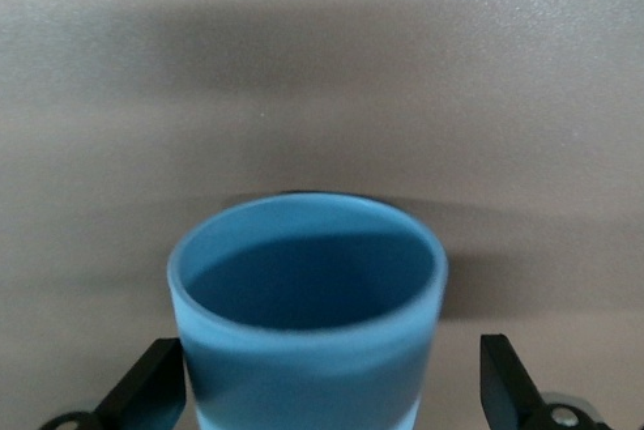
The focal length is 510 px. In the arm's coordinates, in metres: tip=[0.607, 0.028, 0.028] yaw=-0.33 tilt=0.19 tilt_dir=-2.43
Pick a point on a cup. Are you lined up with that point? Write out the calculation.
Cup: at (305, 369)
Going straight down, the gripper lands at: (333, 346)
Error right in the picture ≈ 0.000 m
Error up in the picture ≈ 0.023 m (measured in the arm's xy plane; from this camera angle, the point appears below the landing spot)
Picture right, in the arm's axes = (cos(yaw), sin(yaw)) = (cos(-0.33), sin(-0.33)) = (0.946, -0.324)
Picture up, in the arm's axes = (-sin(yaw), cos(yaw)) = (0.324, 0.946)
Move = error right × picture right + error up × picture up = 0.000 × (0.946, -0.324) + 0.023 × (0.324, 0.946) = (0.007, 0.022) m
New position = tip + move = (0.607, 0.028) + (0.007, 0.022) = (0.614, 0.050) m
Length of the move = √(0.007² + 0.022²) = 0.023 m
Lined up (within 0.02 m)? 0.023 ≥ 0.02, so no
